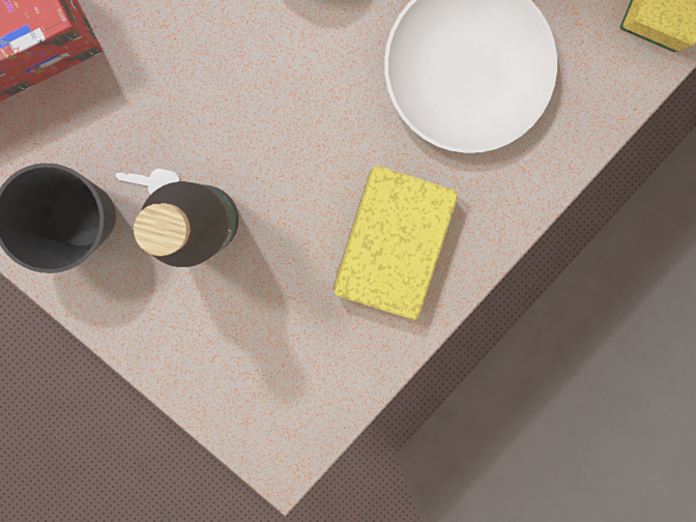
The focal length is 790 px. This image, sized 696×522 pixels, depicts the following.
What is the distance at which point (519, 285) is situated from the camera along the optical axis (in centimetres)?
147.0

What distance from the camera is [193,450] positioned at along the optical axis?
1452 millimetres

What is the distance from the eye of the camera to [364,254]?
659 mm

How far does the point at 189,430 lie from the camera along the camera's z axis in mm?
698

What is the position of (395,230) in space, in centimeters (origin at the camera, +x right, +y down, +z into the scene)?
(3.9, -2.5, 65.9)

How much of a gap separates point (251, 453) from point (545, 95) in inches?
15.81

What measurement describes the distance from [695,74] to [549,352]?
619 mm

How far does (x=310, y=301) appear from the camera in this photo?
696 millimetres

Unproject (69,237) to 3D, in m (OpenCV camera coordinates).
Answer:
(-0.239, -0.020, 0.673)

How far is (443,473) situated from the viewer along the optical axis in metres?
1.238

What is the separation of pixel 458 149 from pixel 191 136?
0.228 metres

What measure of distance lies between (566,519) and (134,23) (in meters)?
0.681

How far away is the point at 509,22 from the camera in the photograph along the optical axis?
67.8cm

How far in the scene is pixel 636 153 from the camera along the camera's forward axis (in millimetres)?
1466

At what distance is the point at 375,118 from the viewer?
0.688 metres

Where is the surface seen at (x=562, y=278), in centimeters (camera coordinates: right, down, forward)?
(39.2, 3.1, 145.0)
